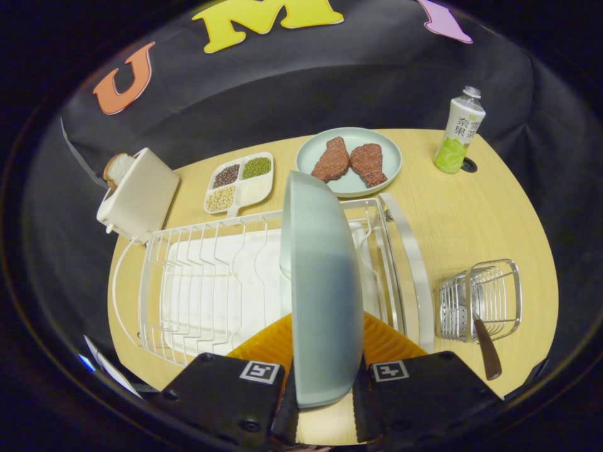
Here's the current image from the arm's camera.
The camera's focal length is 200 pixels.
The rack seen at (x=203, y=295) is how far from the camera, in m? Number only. 0.303
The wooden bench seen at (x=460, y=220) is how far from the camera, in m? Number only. 0.276
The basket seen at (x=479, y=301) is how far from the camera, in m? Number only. 0.180
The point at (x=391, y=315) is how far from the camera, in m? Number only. 0.226
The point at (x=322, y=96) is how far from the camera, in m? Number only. 0.434
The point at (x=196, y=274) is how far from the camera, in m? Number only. 0.328
